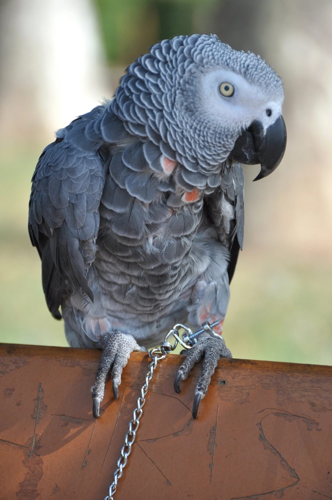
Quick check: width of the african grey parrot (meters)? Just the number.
0.125
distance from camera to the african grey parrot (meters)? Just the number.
0.308
